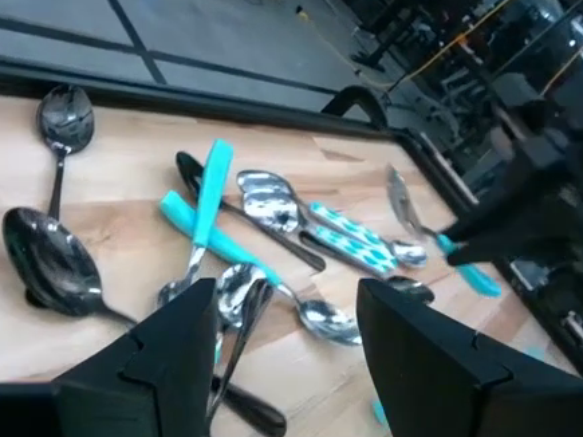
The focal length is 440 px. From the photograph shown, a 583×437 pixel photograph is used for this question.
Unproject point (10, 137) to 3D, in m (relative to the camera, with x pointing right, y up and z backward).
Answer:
(-0.182, 0.053, -0.263)

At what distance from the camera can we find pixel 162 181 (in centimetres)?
33.6

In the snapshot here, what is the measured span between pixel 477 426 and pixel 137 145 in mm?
327

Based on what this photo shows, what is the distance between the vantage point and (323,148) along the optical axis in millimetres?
580

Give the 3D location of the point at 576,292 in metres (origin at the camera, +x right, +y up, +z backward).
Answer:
(0.431, -0.113, -0.700)

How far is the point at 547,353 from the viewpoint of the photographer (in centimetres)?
65.7

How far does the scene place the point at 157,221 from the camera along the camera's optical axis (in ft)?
1.004

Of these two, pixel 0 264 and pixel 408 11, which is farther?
pixel 408 11

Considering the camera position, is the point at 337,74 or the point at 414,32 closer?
the point at 337,74

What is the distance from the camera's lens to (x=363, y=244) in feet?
1.540

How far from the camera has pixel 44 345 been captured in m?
0.205

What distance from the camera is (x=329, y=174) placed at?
54.1 centimetres

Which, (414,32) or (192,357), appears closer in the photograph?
(192,357)

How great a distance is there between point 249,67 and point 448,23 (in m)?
2.336

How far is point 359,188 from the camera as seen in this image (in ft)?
1.900

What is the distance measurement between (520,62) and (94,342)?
15.856ft

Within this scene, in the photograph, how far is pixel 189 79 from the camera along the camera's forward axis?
2.171m

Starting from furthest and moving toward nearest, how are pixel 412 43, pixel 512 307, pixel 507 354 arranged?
1. pixel 412 43
2. pixel 512 307
3. pixel 507 354

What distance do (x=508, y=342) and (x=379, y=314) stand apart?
580 millimetres

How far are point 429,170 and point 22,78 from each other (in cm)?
67.3

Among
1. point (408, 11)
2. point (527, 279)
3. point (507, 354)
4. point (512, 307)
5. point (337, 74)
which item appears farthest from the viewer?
point (408, 11)

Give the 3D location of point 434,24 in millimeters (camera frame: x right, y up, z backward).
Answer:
(1327, 1814, -4213)

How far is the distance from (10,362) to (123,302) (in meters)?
0.071
